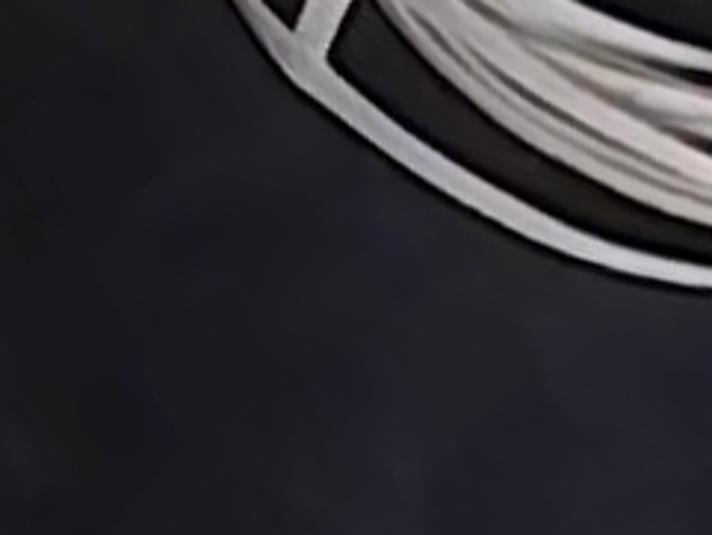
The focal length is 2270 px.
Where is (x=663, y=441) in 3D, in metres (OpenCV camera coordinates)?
(0.048, 0.027, 0.353)

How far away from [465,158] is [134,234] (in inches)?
2.19

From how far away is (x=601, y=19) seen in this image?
1.218ft

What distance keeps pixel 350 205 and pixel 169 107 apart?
34mm

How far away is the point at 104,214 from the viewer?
37.2 centimetres

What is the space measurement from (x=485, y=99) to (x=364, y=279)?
38 millimetres

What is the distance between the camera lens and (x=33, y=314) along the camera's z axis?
0.364 m

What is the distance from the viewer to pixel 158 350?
36.2 cm

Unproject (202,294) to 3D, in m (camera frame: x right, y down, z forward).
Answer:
(-0.024, 0.004, 0.365)

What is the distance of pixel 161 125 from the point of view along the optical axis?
14.80 inches

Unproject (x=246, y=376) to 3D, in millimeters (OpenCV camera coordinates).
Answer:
(-17, 17, 359)

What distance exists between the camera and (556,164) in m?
0.375

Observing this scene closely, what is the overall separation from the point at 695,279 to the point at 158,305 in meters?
0.087

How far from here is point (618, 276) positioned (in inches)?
14.43

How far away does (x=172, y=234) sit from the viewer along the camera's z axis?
369mm

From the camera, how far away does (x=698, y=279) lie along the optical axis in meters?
0.366

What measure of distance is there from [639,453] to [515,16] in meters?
0.075
